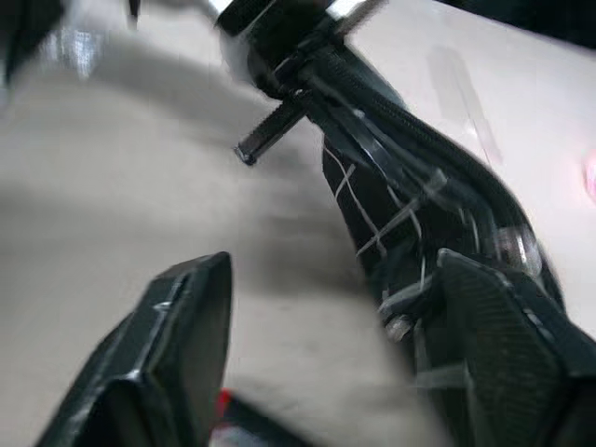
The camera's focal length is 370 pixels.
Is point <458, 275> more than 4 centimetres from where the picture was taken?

Yes.

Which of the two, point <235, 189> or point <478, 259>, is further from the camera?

Point <235, 189>.

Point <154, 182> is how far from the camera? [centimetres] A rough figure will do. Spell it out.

Twenty-two centimetres.

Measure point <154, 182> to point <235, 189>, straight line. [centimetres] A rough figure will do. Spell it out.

Five centimetres.

